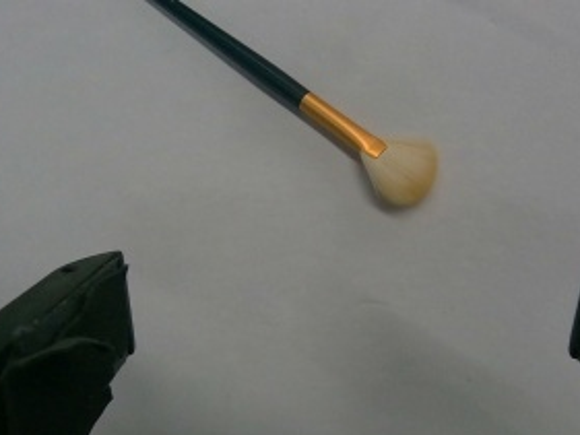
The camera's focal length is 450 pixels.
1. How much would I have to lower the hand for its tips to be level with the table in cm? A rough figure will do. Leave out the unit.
4
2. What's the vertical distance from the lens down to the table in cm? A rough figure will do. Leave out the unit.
15
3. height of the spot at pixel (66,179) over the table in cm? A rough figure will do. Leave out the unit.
0
